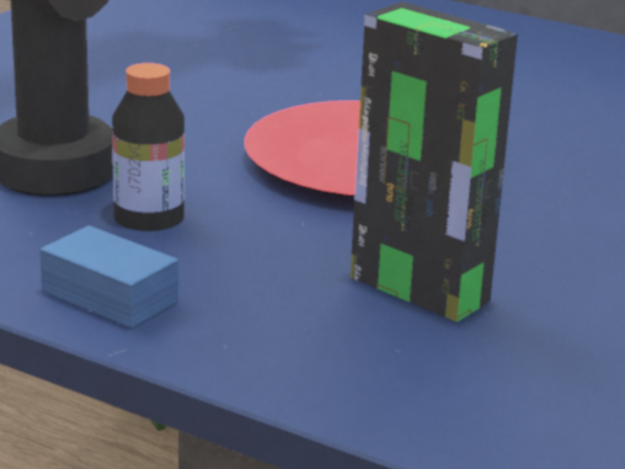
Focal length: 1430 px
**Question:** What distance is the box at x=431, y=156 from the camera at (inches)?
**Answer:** 34.9 in.

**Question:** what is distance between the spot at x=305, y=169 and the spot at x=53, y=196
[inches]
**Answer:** 7.7 in.

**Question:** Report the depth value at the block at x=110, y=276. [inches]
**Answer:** 35.0 in.

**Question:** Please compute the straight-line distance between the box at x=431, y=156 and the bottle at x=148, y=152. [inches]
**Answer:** 8.5 in.

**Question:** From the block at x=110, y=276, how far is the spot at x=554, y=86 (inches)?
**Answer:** 23.1 in.

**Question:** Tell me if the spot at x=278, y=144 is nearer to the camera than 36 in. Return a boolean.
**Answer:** False

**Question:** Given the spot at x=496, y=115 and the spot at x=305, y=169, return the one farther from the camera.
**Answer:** The spot at x=305, y=169.

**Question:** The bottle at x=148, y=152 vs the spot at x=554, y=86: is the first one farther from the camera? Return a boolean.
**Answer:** False

